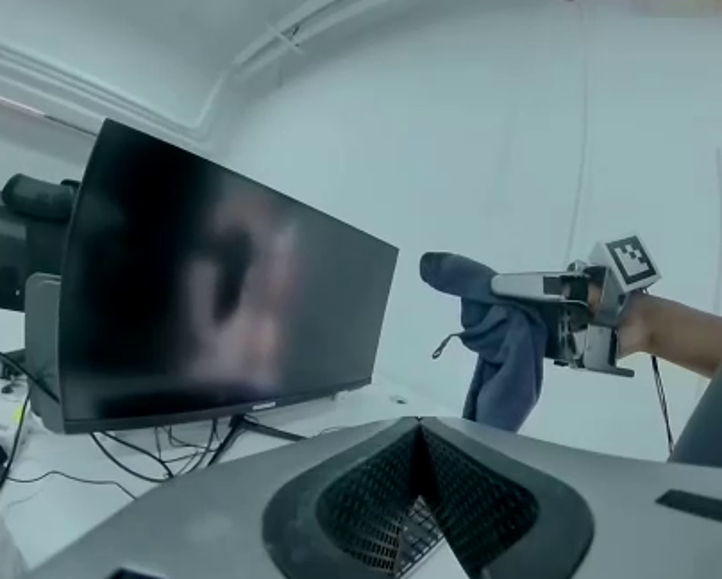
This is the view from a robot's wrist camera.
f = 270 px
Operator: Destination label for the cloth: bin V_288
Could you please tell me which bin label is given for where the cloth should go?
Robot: Bin V_288
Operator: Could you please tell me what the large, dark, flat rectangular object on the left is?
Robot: It is a computer monitor.
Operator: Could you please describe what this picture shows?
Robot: A hand-held gripper device on a person's arm holds a dark blue cloth beside a black monitor on a white desk with tangled cables, in front of a pale wall, with part of another gripper in the foreground.
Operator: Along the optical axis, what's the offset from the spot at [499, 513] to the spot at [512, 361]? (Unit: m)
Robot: 0.201 m.
